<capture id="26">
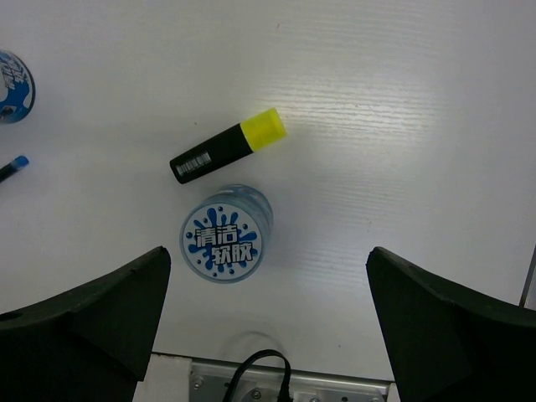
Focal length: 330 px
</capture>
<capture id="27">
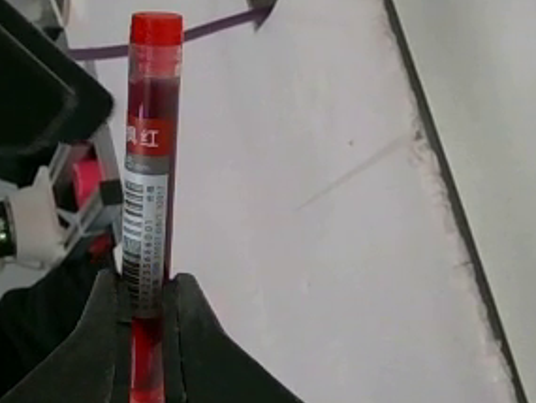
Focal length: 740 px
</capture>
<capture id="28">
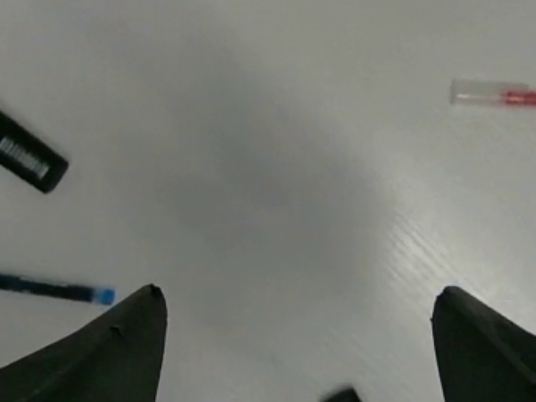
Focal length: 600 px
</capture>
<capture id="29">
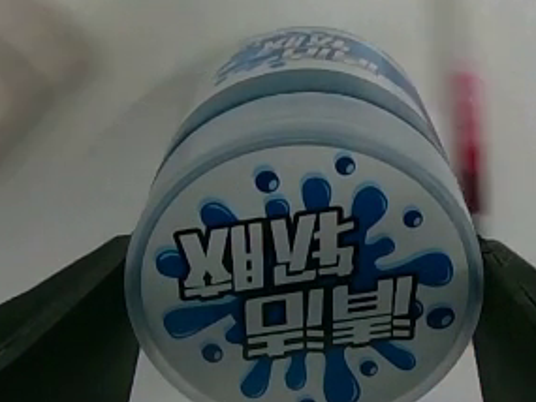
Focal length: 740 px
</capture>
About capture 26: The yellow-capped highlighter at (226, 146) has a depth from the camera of 10.9 in.
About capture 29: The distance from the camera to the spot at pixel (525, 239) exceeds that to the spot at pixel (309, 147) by 6.3 in.
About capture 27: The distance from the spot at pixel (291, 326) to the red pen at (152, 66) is 16.5 in.
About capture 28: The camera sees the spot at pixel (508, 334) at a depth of 4.1 in.
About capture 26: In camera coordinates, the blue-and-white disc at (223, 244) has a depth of 9.4 in.
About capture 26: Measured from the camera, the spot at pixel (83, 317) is 3.1 in away.
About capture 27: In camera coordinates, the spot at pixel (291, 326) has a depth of 20.9 in.
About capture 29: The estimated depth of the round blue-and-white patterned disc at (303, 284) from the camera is 4.9 in.
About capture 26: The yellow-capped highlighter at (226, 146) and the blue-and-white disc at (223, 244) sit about 3.4 in from each other.
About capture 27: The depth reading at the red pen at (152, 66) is 5.1 in.
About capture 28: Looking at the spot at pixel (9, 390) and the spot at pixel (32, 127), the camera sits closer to the spot at pixel (9, 390).
